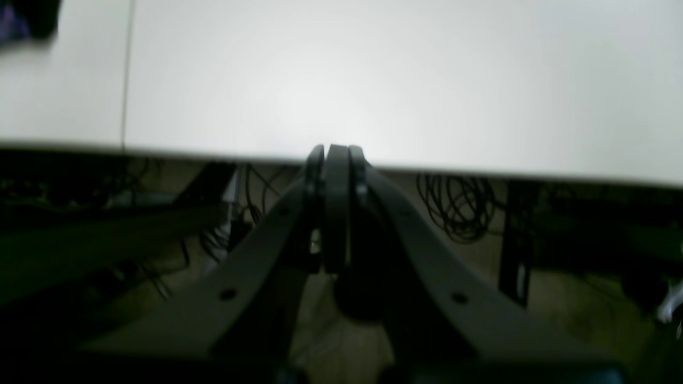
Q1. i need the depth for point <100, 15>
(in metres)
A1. 0.143 metres.

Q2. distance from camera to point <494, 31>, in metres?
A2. 0.166 metres.

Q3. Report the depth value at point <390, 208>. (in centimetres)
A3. 8.5 centimetres.

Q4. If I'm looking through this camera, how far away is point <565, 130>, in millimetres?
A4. 171 millimetres.

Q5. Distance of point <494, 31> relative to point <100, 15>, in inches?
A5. 8.2 inches.

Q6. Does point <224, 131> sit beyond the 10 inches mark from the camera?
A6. No.

